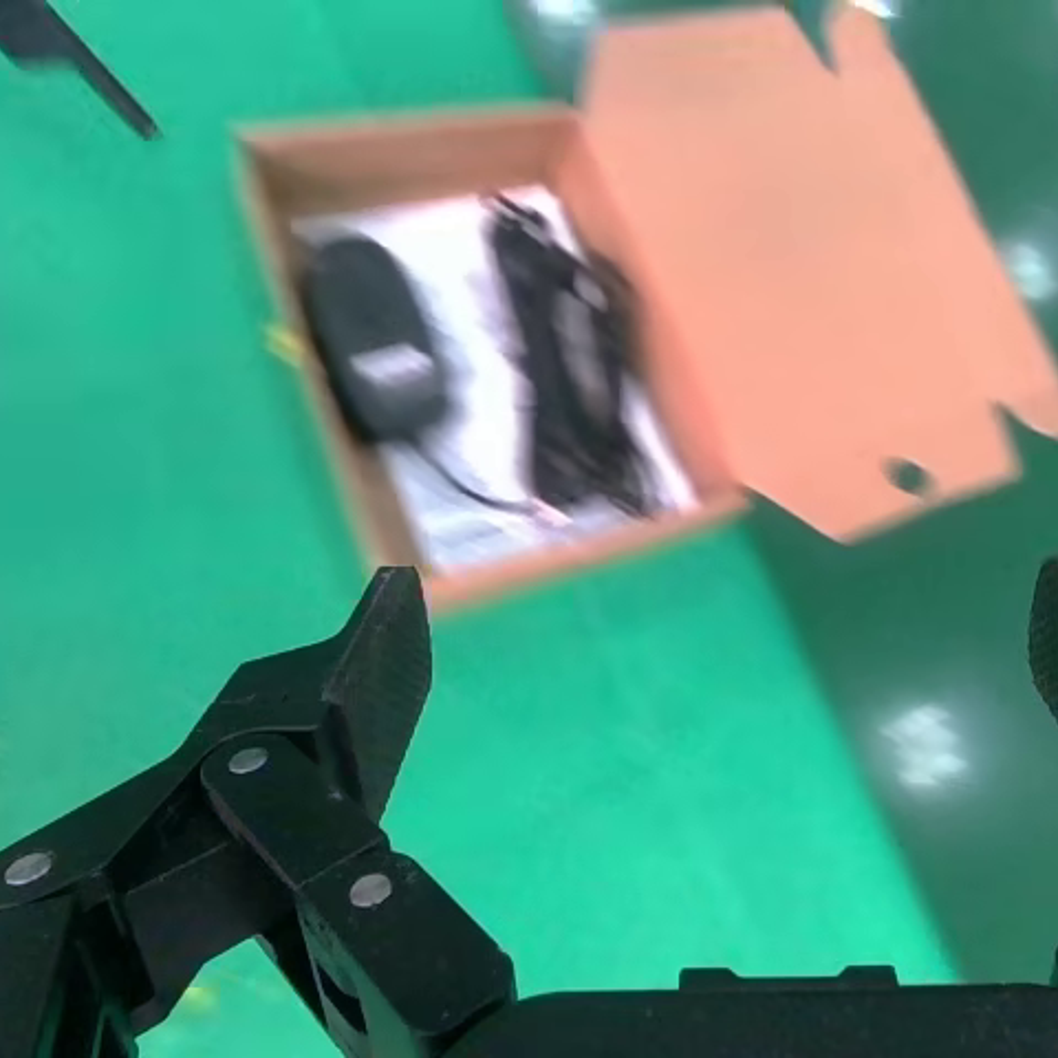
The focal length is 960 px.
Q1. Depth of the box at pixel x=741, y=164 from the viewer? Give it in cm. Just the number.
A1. 52.9

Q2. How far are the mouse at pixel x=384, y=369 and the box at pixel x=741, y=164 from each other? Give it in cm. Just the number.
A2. 22.8

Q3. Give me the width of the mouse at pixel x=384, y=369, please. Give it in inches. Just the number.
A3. 2.1

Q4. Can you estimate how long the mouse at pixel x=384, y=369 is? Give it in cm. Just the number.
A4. 10.6

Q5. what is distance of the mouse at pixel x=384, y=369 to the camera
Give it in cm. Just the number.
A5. 45.7

